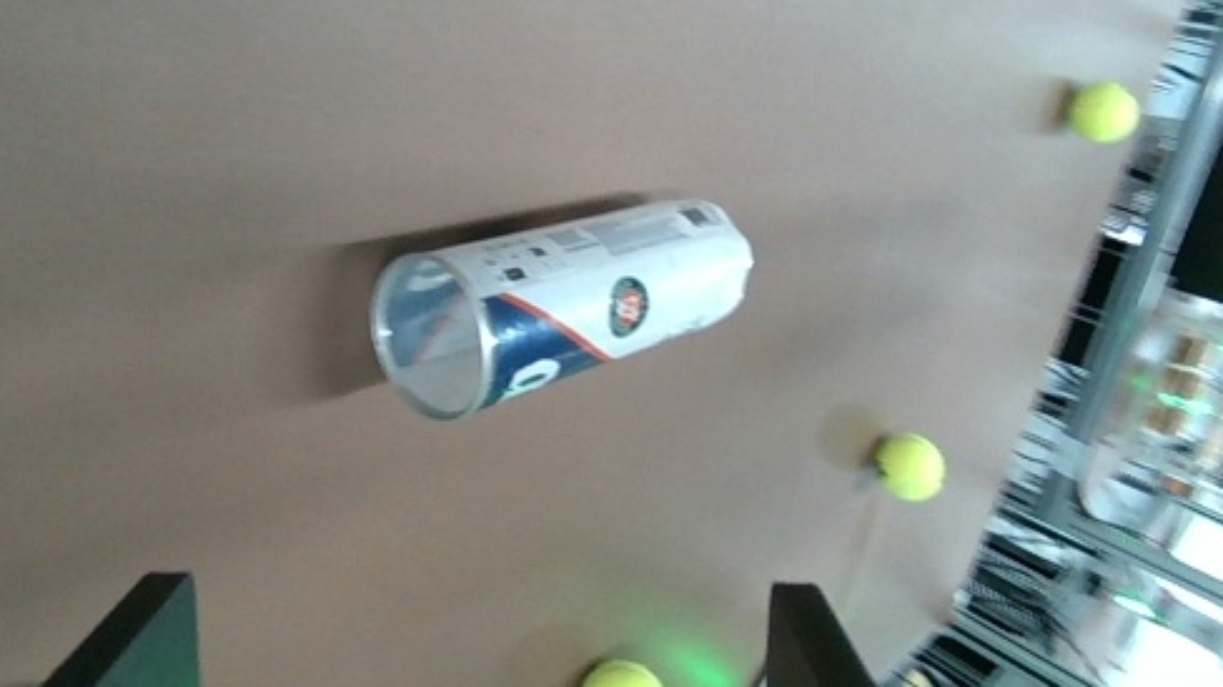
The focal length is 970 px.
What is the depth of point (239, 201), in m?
0.371
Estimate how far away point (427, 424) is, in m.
0.492
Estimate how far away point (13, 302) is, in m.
0.321
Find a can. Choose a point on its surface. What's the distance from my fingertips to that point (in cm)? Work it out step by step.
Where the fingertips would meet: pixel (483, 636), depth ~ 16.4 cm
Can: pixel (477, 322), depth ~ 39.9 cm
Forward = object depth - fingertip depth = 39.9 - 16.4 = 23.5 cm
Right of the fingertips ~ -1.7 cm
Down from the fingertips ~ -4.0 cm
Distance = sqrt(forward**2 + right**2 + down**2) = sqrt(23.5**2 + (-1.7)**2 + (-4.0)**2) = 23.9 cm
